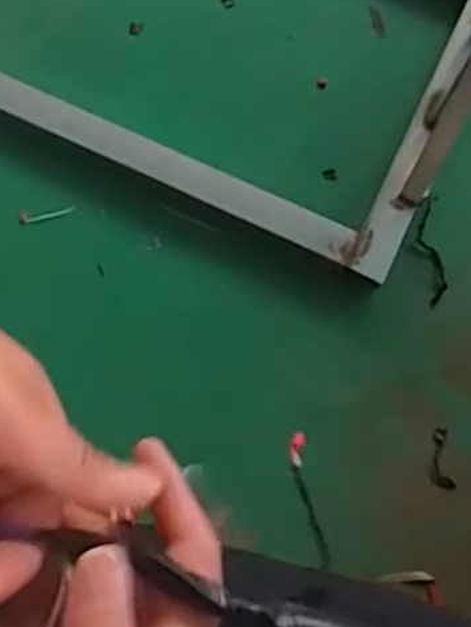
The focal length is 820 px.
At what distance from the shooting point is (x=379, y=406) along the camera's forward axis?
95.4 cm

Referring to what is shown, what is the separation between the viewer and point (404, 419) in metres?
0.948

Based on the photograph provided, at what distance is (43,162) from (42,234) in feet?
0.297

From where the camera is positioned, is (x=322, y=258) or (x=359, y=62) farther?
(x=359, y=62)

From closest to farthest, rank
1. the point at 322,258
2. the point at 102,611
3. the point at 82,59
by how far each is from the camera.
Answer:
1. the point at 102,611
2. the point at 322,258
3. the point at 82,59

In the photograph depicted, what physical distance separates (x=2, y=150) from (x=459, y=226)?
57.9 cm

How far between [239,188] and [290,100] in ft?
0.559

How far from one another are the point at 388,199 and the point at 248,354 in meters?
0.252

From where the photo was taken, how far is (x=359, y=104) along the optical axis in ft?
3.514

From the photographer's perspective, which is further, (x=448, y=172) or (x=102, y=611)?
(x=448, y=172)

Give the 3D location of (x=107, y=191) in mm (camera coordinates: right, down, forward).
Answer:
(-158, -150, 989)

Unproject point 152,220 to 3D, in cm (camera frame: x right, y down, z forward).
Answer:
(-10.1, -11.3, 98.2)

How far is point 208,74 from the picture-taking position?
1066 mm

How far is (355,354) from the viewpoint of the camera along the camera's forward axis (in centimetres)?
95.8

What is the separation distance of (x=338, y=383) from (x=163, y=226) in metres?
0.278

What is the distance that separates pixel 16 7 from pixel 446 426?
2.527 ft

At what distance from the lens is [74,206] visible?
99.1 centimetres

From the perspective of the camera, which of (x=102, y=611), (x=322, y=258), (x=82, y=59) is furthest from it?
(x=82, y=59)

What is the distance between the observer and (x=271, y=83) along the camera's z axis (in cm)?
106.5

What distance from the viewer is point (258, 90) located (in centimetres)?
106.6

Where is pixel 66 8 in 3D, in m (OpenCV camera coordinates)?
(-0.230, -0.416, 1.073)

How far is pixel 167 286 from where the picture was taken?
986 mm

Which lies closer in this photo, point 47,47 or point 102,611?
point 102,611
